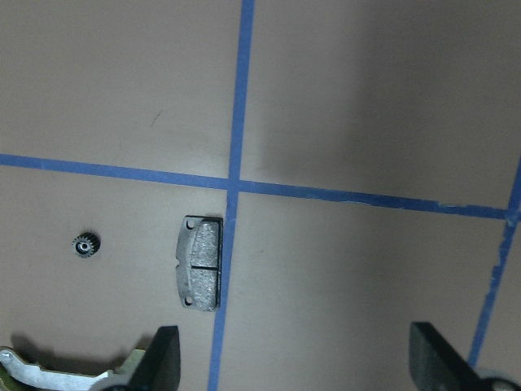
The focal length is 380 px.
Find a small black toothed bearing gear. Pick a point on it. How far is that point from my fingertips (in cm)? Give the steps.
Where the fingertips would meet: at (291, 332), depth ≈ 16.0 cm
Small black toothed bearing gear: at (85, 244), depth ≈ 34.2 cm
Forward = object depth - fingertip depth = 34.2 - 16.0 = 18.2 cm
Right of the fingertips ≈ -17.2 cm
Down from the fingertips ≈ -1.4 cm
Total distance = sqrt(forward^2 + right^2 + down^2) = sqrt(18.2^2 + (-17.2)^2 + (-1.4)^2) = 25.1 cm
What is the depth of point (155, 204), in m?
0.335
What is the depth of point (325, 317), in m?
0.351
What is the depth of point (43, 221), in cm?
34.5
